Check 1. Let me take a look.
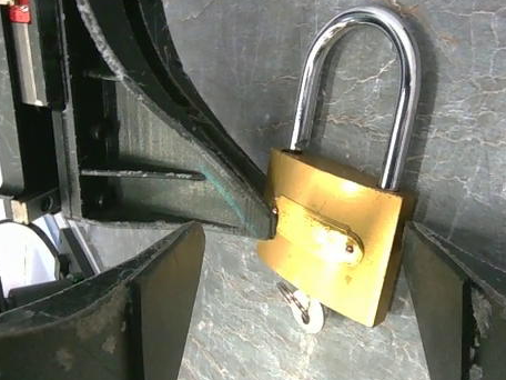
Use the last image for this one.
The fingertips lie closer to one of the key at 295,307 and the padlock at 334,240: the padlock.
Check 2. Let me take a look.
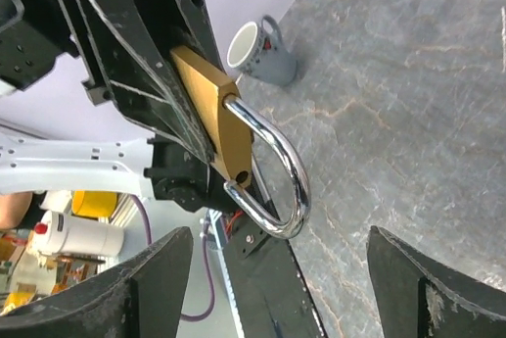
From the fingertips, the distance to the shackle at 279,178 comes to 0.38 m.
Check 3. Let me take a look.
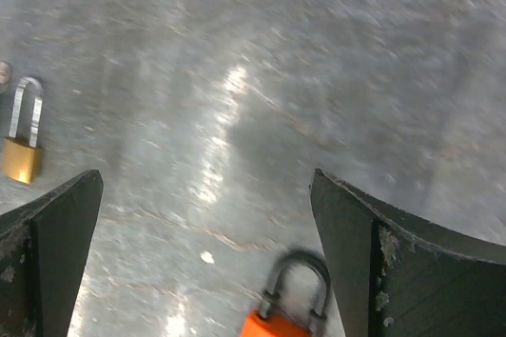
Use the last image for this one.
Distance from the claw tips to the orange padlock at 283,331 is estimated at 0.11 m.
